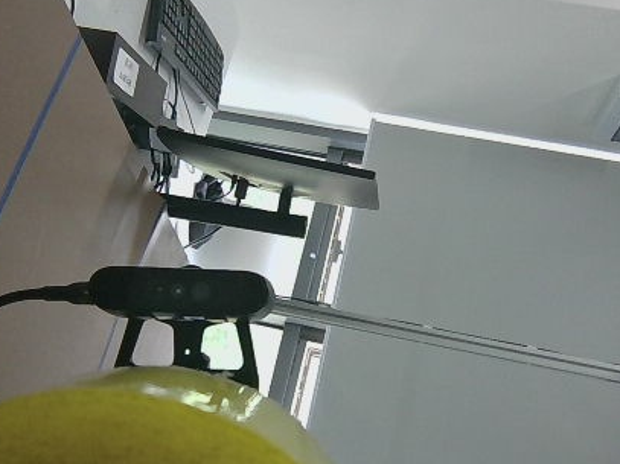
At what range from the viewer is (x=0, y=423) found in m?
0.125

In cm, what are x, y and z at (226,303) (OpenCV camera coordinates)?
(-3.9, 3.3, 32.9)

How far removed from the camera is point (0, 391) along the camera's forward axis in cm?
76.6

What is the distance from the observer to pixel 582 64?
247.7 centimetres

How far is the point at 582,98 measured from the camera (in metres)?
2.624

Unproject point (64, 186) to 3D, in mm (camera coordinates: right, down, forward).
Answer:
(-288, -54, 825)

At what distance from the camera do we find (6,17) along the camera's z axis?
0.656m

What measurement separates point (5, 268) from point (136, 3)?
1.958 feet

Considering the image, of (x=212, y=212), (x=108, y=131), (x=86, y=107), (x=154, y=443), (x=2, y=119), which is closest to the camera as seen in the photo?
(x=154, y=443)

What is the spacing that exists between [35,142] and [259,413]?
67.9 cm

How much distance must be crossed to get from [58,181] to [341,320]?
84.7 centimetres

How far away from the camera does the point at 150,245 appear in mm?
1145

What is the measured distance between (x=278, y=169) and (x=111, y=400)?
91.6 centimetres

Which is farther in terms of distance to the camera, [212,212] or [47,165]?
[212,212]

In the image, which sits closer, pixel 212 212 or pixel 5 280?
pixel 5 280

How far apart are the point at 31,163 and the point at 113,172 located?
0.212 metres

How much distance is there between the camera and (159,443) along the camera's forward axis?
0.410 ft

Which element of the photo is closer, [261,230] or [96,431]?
[96,431]

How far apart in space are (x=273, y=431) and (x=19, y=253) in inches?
27.07

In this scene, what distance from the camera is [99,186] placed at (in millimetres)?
918

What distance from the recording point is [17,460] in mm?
123

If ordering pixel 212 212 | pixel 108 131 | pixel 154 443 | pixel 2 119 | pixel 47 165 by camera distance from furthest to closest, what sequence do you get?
pixel 212 212 > pixel 108 131 > pixel 47 165 > pixel 2 119 > pixel 154 443

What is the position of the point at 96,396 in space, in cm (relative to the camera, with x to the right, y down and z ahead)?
(-4.0, 3.1, 13.0)
